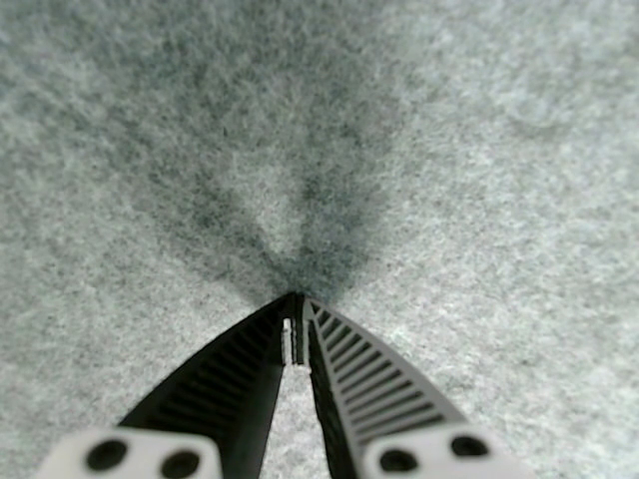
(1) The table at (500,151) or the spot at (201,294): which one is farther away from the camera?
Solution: the spot at (201,294)
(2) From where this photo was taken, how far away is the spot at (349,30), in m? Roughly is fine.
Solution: around 0.11 metres
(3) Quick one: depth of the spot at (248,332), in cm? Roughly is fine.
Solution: around 11 centimetres
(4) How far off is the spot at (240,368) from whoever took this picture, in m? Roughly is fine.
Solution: around 0.10 metres
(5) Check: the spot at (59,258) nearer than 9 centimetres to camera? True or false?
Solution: false
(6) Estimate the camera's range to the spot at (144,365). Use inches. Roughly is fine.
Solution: around 6 inches
